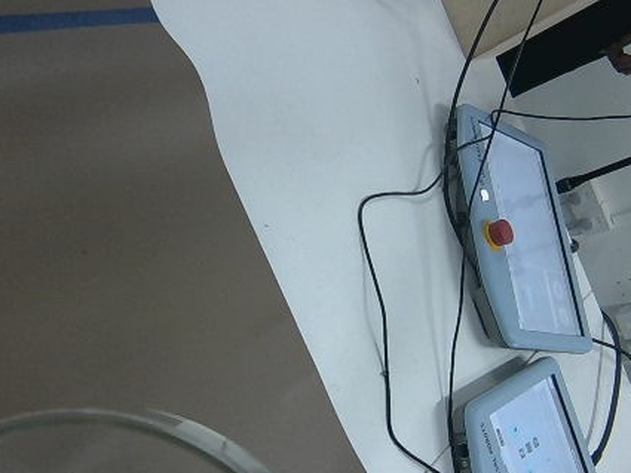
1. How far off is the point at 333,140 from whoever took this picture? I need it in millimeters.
around 673 millimeters
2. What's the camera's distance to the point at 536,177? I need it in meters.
around 0.911 meters
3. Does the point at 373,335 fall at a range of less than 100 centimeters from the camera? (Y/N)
Y
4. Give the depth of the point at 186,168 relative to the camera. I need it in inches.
around 15.9 inches
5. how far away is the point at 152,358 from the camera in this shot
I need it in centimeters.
around 34.4 centimeters
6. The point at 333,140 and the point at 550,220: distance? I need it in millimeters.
around 373 millimeters
